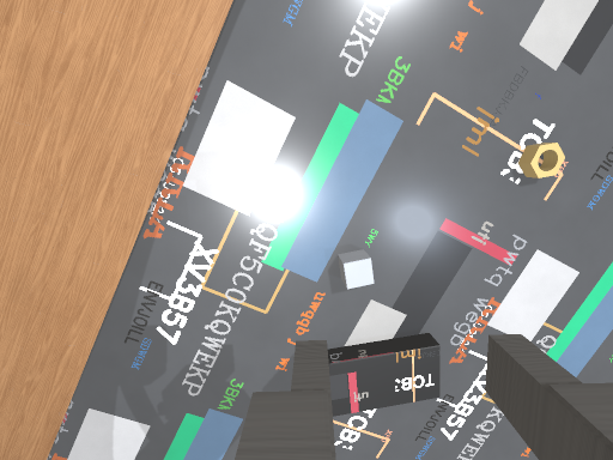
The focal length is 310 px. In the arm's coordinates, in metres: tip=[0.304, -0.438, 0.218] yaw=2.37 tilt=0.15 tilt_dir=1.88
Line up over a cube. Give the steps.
Cube: at (356, 268)
Going straight down, the gripper lands at: (334, 249)
Error right in the picture: about 0.013 m
Error up in the picture: about -0.009 m
Picture right, in the arm's axes = (cos(yaw), sin(yaw)) = (cos(2.37), sin(2.37)) = (-0.717, 0.697)
Picture up, in the arm's axes = (-sin(yaw), cos(yaw)) = (-0.697, -0.717)
Move = error right * picture right + error up * picture up = 0.013 * (-0.717, 0.697) + (-0.009) * (-0.697, -0.717) = (-0.003, 0.016) m
New position = tip + move = (0.304, -0.438) + (-0.003, 0.016) = (0.301, -0.422) m
Distance to move = sqrt((-0.003)^2 + 0.016^2) = 0.016 m
Already lined up (within 0.02 m)? 0.016 < 0.02, so yes
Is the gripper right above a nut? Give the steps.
Nut: at (548, 159)
Going straight down, the gripper lands at: (334, 249)
Error right in the picture: about 0.180 m
Error up in the picture: about 0.065 m
Picture right, in the arm's axes = (cos(yaw), sin(yaw)) = (cos(2.37), sin(2.37)) = (-0.717, 0.697)
Picture up, in the arm's axes = (-sin(yaw), cos(yaw)) = (-0.697, -0.717)
Move = error right * picture right + error up * picture up = 0.180 * (-0.717, 0.697) + 0.065 * (-0.697, -0.717) = (-0.174, 0.079) m
New position = tip + move = (0.304, -0.438) + (-0.174, 0.079) = (0.130, -0.359) m
Distance to move = sqrt((-0.174)^2 + 0.079^2) = 0.191 m
Lined up (within 0.02 m)? 0.191 >= 0.02, so no
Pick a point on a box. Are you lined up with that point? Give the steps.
Box: at (383, 373)
Going straight down, the gripper lands at: (334, 249)
Error right in the picture: about 0.037 m
Error up in the picture: about -0.109 m
Picture right, in the arm's axes = (cos(yaw), sin(yaw)) = (cos(2.37), sin(2.37)) = (-0.717, 0.697)
Picture up, in the arm's axes = (-sin(yaw), cos(yaw)) = (-0.697, -0.717)
Move = error right * picture right + error up * picture up = 0.037 * (-0.717, 0.697) + (-0.109) * (-0.697, -0.717) = (0.049, 0.104) m
New position = tip + move = (0.304, -0.438) + (0.049, 0.104) = (0.353, -0.334) m
Distance to move = sqrt(0.049^2 + 0.104^2) = 0.115 m
Lined up (within 0.02 m)? 0.115 >= 0.02, so no
